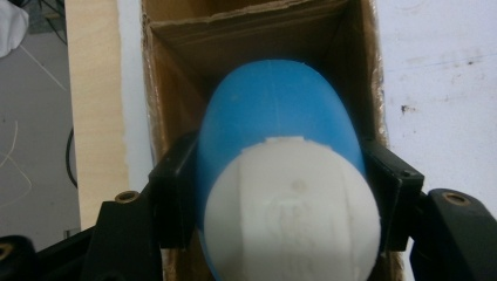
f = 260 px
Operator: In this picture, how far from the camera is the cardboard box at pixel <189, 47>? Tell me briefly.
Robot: Close to 13.9 cm.
